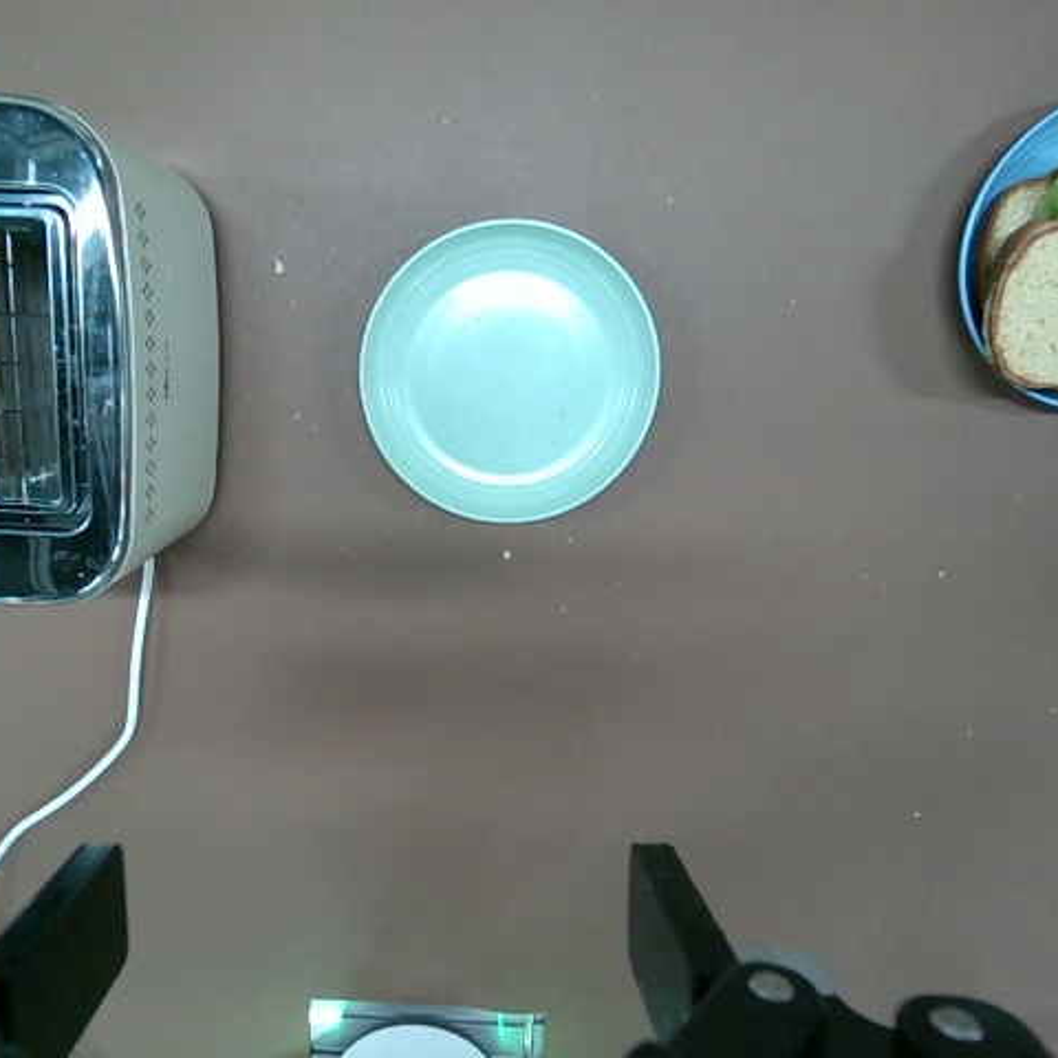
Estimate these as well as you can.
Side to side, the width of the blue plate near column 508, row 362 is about 19.8 cm.
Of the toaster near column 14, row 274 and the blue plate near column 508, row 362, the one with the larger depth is the blue plate.
